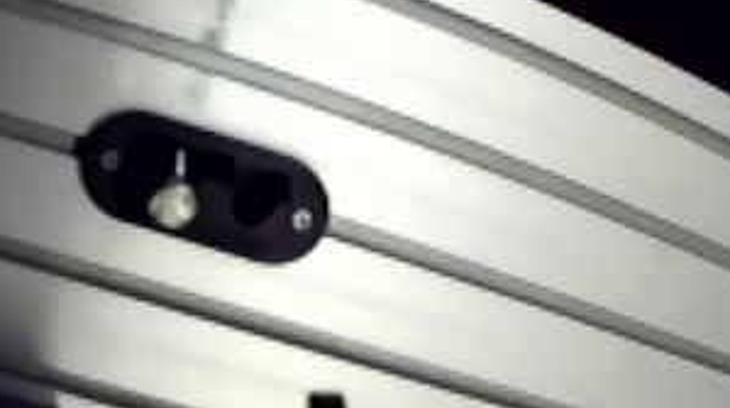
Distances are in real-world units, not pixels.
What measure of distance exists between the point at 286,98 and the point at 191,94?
0.129 ft

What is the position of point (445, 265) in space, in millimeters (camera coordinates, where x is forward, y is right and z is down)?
(421, 36, 27)

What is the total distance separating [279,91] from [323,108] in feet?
0.065

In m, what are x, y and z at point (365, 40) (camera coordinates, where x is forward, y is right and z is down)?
(0.390, 0.001, -0.069)

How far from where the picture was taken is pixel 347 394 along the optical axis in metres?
0.414

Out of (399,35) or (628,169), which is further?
(628,169)

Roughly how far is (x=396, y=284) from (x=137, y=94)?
13.8 cm

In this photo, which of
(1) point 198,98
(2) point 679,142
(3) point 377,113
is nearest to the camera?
(1) point 198,98

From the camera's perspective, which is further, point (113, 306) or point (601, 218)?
point (601, 218)

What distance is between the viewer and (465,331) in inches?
16.60

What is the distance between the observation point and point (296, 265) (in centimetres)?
40.0

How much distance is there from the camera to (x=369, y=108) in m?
0.403

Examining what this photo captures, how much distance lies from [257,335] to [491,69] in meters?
0.155

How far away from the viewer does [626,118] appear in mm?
423

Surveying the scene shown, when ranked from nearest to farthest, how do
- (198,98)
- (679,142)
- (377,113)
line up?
(198,98)
(377,113)
(679,142)

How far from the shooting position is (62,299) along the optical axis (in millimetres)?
378

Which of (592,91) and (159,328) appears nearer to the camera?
(159,328)

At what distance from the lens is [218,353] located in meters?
0.398

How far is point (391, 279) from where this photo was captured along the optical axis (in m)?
0.410

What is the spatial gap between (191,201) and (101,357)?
10.0 centimetres

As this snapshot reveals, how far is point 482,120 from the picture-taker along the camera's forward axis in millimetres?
408

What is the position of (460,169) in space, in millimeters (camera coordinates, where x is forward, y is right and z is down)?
(409, 42, -15)

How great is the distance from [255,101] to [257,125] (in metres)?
0.010
